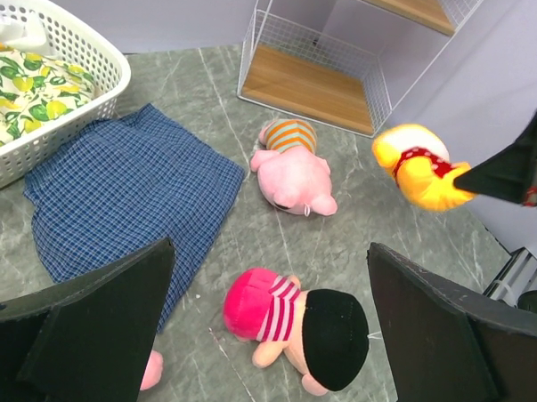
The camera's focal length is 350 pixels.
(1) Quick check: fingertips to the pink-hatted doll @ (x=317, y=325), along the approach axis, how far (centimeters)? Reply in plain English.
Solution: Counting only the direction the gripper points, the pink-hatted doll @ (x=317, y=325) is ahead of the jaw tips by 6.3 centimeters.
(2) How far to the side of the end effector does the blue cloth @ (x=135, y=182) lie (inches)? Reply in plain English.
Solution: The left-right offset of the blue cloth @ (x=135, y=182) with respect to the end effector is 7.2 inches left.
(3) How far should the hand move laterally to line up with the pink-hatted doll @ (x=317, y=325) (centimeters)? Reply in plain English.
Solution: The left-right offset of the pink-hatted doll @ (x=317, y=325) with respect to the end effector is 4.2 centimeters right.
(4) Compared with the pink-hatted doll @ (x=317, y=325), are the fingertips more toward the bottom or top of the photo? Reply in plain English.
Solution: The fingertips are closer to the top edge than the pink-hatted doll @ (x=317, y=325).
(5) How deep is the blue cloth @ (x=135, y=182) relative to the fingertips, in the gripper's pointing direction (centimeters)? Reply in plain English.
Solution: To be level with the blue cloth @ (x=135, y=182), the gripper must still advance 21.6 centimeters.
